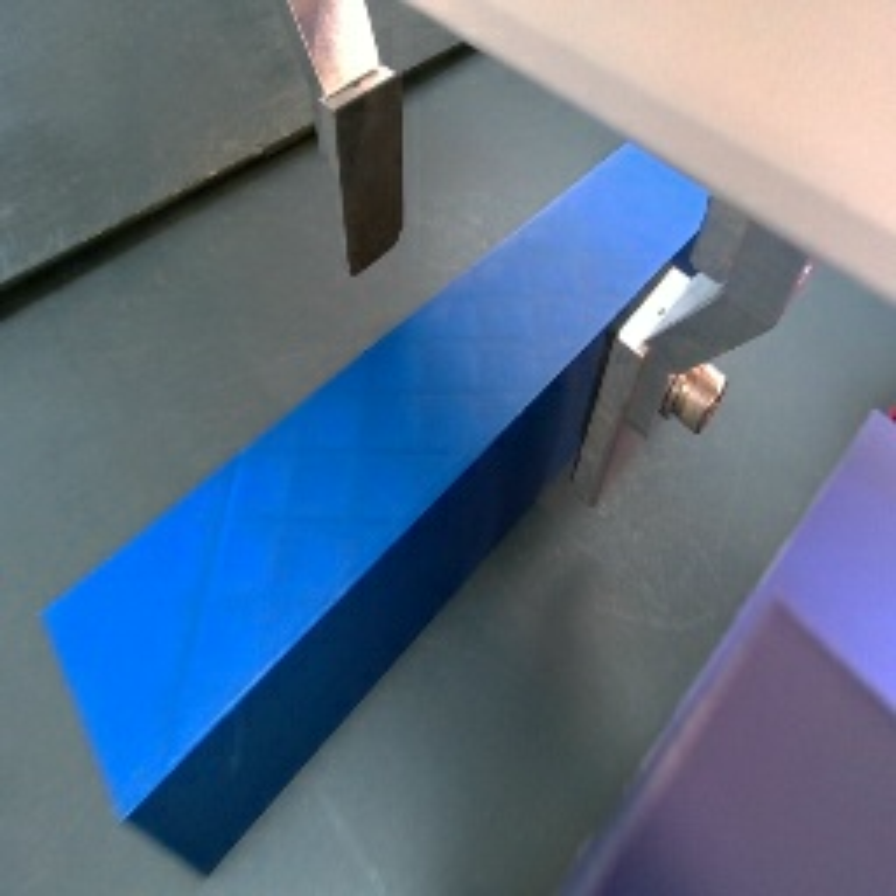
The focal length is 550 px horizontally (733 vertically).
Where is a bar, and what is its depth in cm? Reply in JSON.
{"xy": [386, 526], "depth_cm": 10.9}
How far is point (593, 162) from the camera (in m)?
0.247
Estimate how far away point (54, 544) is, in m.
0.150
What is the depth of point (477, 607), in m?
0.140
